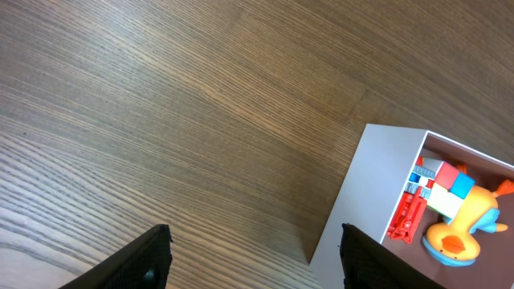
* **fingertip-to-cube at column 464, row 183 lateral offset:** Right by 22.7 cm
* **fingertip-to-blue-and-orange duck toy at column 450, row 243 lateral offset:** Right by 23.1 cm
* **fingertip plane to the cube at column 464, row 183:** 16.5 cm
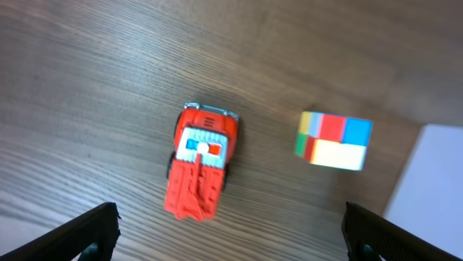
* **fingertip-to-red toy truck at column 206, row 127 lateral offset:** Left by 2.2 cm
* **fingertip-to-multicoloured cube at column 333, row 135 lateral offset:** Right by 9.5 cm
* **fingertip plane to the multicoloured cube at column 333, row 135:** 12.4 cm
